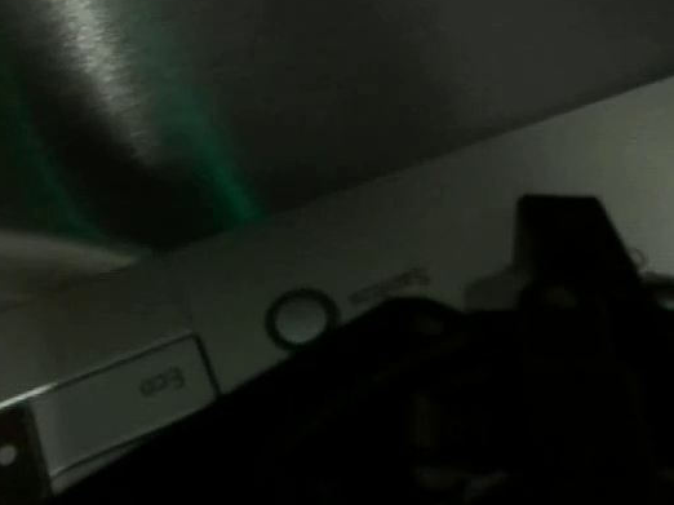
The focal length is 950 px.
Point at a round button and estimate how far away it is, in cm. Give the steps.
Position in the image: (289, 322)
Edge pixels: (268, 333), (332, 301)
Size in the image = √((332 − 268)² + (333 − 301)²) = 72 px
Actual size ≈ 1.3 cm
Distance from the camera = focal length × actual size ÷ size in the image = 950 × 1.3 ÷ 72 = 17.2 cm
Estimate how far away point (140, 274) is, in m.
0.178
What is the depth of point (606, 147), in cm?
20.1
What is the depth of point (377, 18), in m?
0.254
